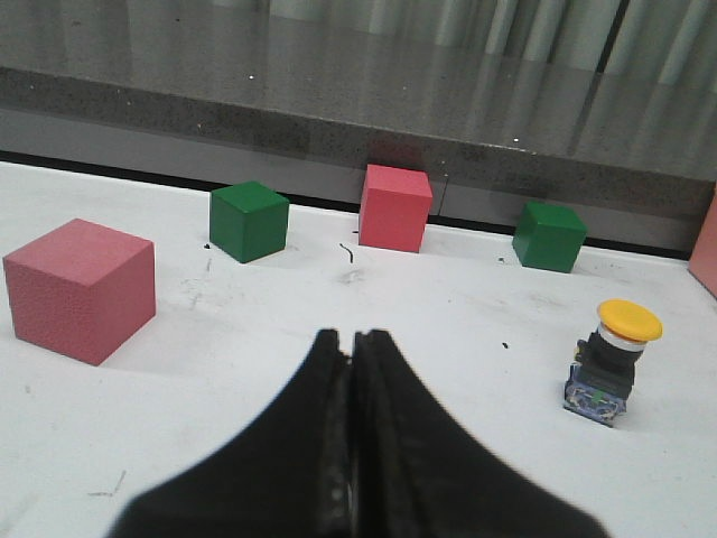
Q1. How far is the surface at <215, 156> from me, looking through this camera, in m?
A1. Its depth is about 0.561 meters.

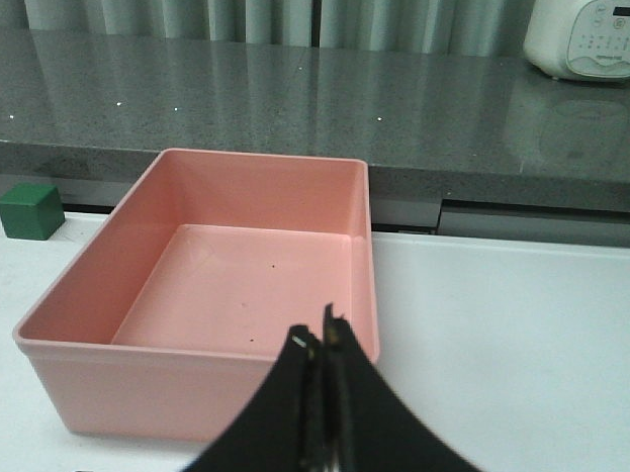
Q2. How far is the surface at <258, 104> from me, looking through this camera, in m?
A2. Its depth is about 0.757 meters.

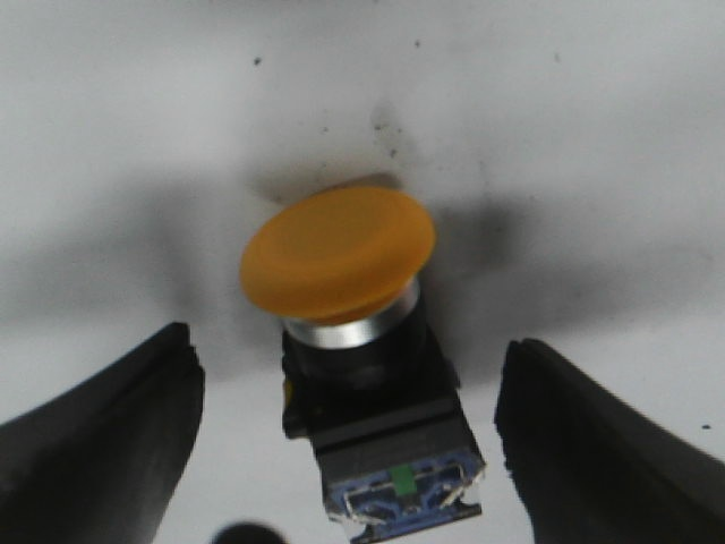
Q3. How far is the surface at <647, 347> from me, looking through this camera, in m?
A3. Its depth is about 0.151 meters.

